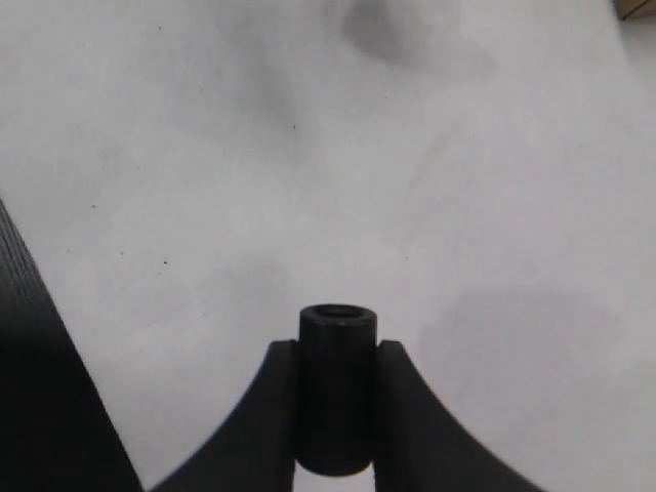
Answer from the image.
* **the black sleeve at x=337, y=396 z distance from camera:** 10 centimetres
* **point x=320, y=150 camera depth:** 30 centimetres
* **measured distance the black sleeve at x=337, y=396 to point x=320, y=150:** 21 centimetres
